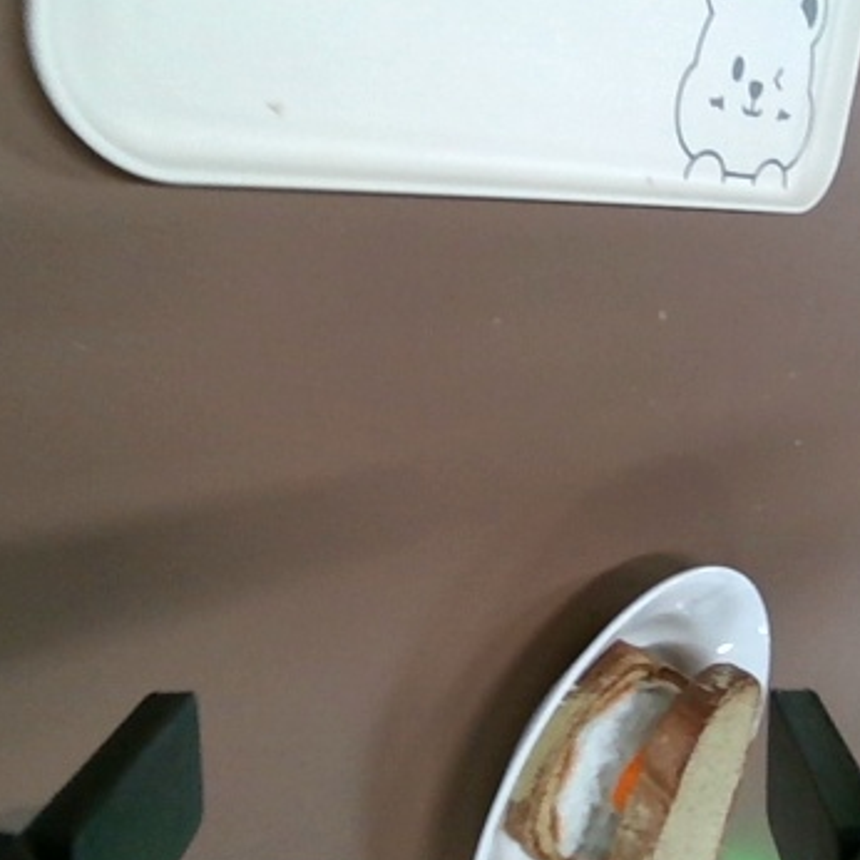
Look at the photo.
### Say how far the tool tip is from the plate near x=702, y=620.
The gap is 0.337 m.

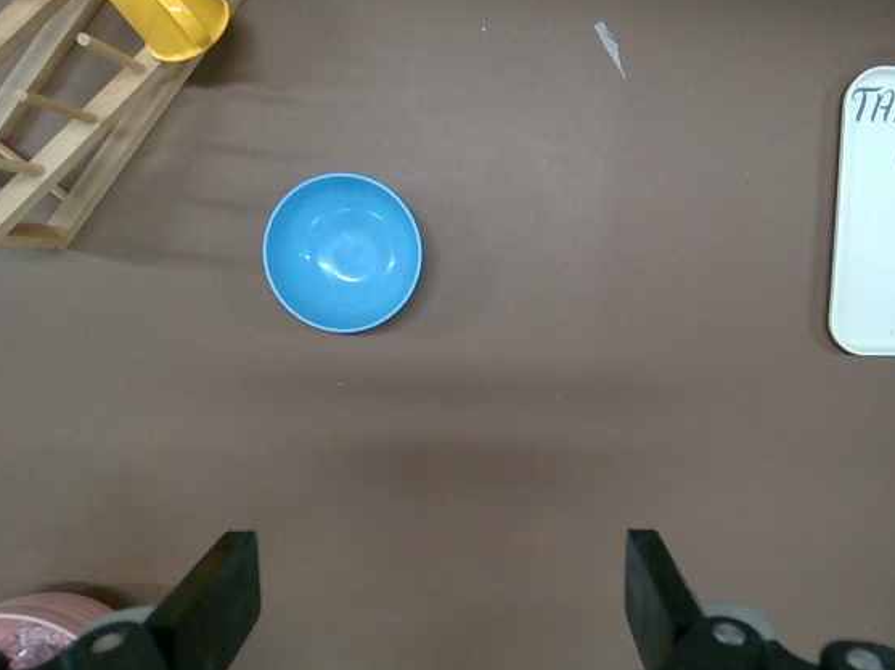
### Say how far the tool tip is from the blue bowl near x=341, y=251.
The gap is 0.432 m.

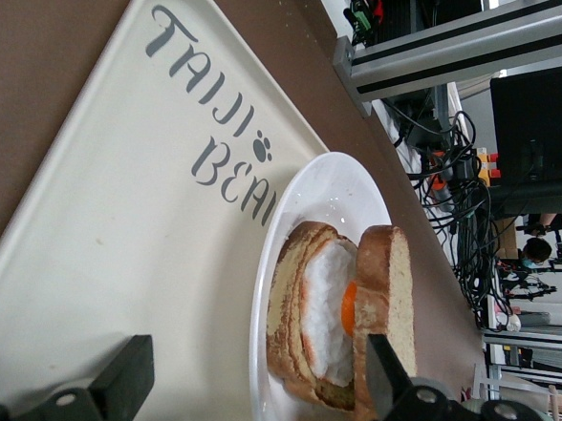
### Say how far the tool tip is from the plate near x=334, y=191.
The gap is 0.132 m.

